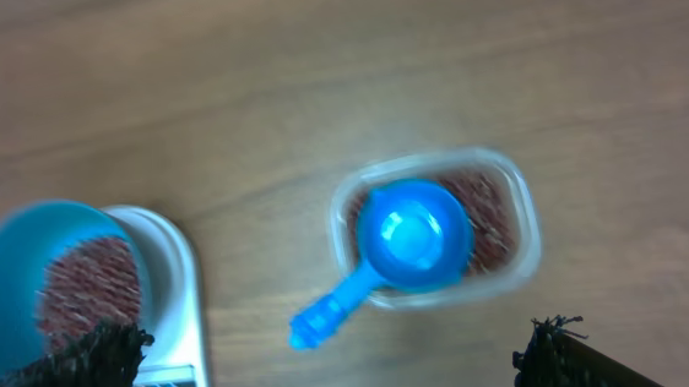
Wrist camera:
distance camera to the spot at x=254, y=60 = 43.6 centimetres
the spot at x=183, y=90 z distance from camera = 43.9 centimetres
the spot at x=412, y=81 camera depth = 41.4 centimetres
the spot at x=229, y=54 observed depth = 44.0 centimetres
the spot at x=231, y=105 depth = 43.0 centimetres
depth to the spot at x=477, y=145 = 39.7 centimetres
